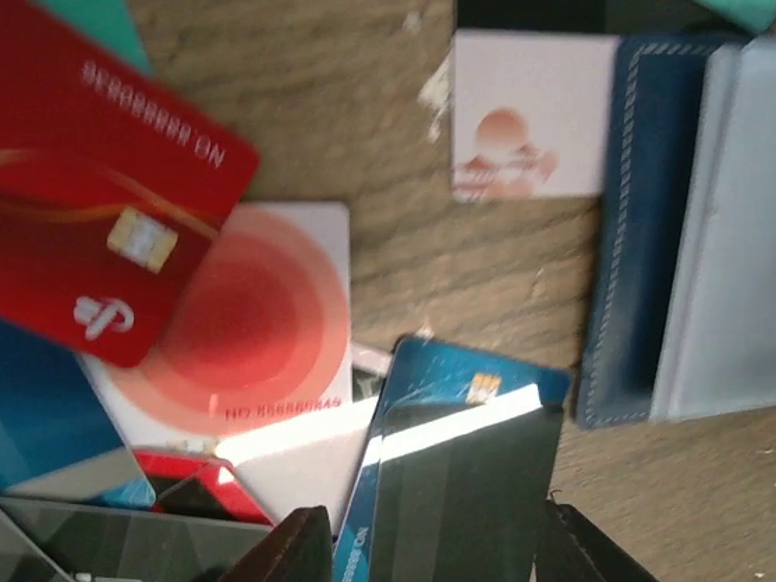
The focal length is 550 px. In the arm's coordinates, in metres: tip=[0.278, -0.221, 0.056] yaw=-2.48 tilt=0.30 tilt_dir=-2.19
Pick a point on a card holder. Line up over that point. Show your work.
Card holder: at (647, 209)
Going straight down, the gripper lands at: (378, 411)
Error right in the image ≈ 0.070 m
Error up in the image ≈ 0.049 m
Image right, in the arm's axes = (cos(yaw), sin(yaw)) = (cos(-2.48), sin(-2.48)) = (-0.789, -0.614)
Image up, in the arm's axes = (-sin(yaw), cos(yaw)) = (0.614, -0.789)
Move = error right × image right + error up × image up = 0.070 × (-0.789, -0.614) + 0.049 × (0.614, -0.789) = (-0.025, -0.082) m
Target = tip + move = (0.278, -0.221) + (-0.025, -0.082) = (0.253, -0.303) m
Distance to move = √((-0.025)² + (-0.082)²) = 0.086 m
Lined up before moving (within 0.02 m)? 0.086 ≥ 0.02, so no
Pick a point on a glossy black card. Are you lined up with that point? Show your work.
Glossy black card: at (454, 543)
Going straight down, the gripper lands at: (378, 411)
Error right in the image ≈ 0.021 m
Error up in the image ≈ -0.048 m
Image right, in the arm's axes = (cos(yaw), sin(yaw)) = (cos(-2.48), sin(-2.48)) = (-0.789, -0.614)
Image up, in the arm's axes = (-sin(yaw), cos(yaw)) = (0.614, -0.789)
Move = error right × image right + error up × image up = 0.021 × (-0.789, -0.614) + (-0.048) × (0.614, -0.789) = (-0.046, 0.025) m
Target = tip + move = (0.278, -0.221) + (-0.046, 0.025) = (0.232, -0.196) m
Distance to move = √((-0.046)² + 0.025²) = 0.052 m
Lined up (within 0.02 m)? 0.052 ≥ 0.02, so no
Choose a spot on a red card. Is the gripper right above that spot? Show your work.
Red card: at (92, 209)
Going straight down, the gripper lands at: (378, 411)
Error right in the image ≈ -0.054 m
Error up in the image ≈ 0.055 m
Image right, in the arm's axes = (cos(yaw), sin(yaw)) = (cos(-2.48), sin(-2.48)) = (-0.789, -0.614)
Image up, in the arm's axes = (-sin(yaw), cos(yaw)) = (0.614, -0.789)
Move = error right × image right + error up × image up = -0.054 × (-0.789, -0.614) + 0.055 × (0.614, -0.789) = (0.076, -0.010) m
Target = tip + move = (0.278, -0.221) + (0.076, -0.010) = (0.354, -0.231) m
Distance to move = √(0.076² + (-0.010)²) = 0.077 m
Lined up (within 0.02 m)? 0.077 ≥ 0.02, so no
